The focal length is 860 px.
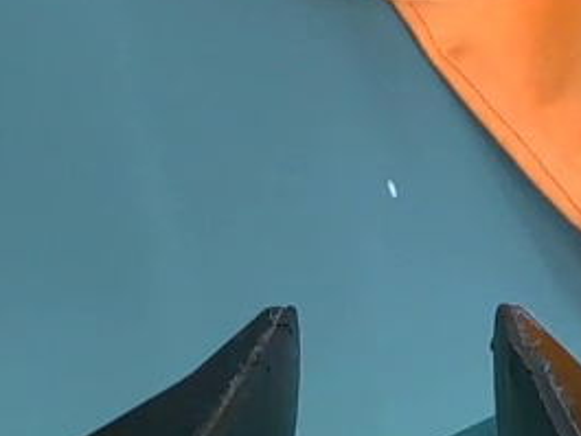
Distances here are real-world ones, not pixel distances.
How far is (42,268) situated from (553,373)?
9.33 inches

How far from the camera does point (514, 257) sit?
40.4 cm

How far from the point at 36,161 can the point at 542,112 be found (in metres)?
0.222

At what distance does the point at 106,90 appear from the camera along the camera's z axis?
1.046 feet

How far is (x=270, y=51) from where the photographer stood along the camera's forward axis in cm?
34.6

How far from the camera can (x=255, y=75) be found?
1.128ft

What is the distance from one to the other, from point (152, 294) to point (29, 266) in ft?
0.148

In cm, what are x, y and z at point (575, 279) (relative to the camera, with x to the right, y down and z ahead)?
(14.5, 3.1, 42.2)

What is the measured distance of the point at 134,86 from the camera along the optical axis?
0.323 meters

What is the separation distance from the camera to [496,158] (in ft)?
1.305

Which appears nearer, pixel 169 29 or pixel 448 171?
pixel 169 29

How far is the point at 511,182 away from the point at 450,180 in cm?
3.6

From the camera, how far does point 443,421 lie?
0.389m

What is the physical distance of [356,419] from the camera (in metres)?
0.368

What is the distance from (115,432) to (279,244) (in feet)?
0.844

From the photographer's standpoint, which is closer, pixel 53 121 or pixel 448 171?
pixel 53 121

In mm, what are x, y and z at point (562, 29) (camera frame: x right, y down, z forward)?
(127, -88, 387)

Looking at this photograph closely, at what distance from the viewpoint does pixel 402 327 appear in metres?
0.378

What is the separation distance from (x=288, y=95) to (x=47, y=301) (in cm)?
12.2

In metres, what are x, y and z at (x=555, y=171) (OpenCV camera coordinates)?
(0.123, -0.021, 0.386)
